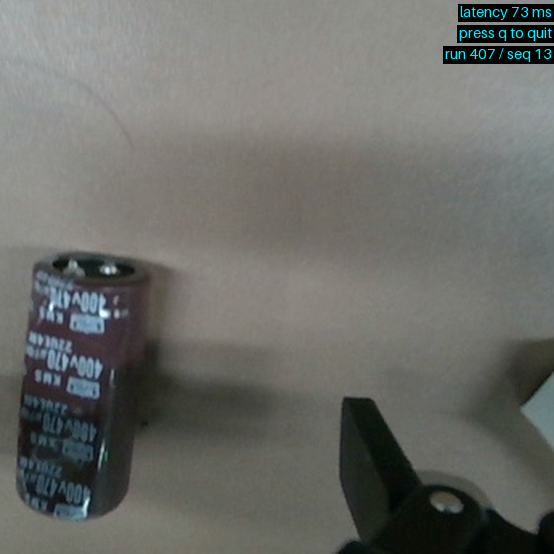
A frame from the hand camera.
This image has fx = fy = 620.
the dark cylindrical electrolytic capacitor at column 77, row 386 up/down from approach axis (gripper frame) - Up by 2 centimetres.
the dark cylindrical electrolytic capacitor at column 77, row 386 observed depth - 15 centimetres.
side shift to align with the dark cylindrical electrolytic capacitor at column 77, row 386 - Left by 2 centimetres.
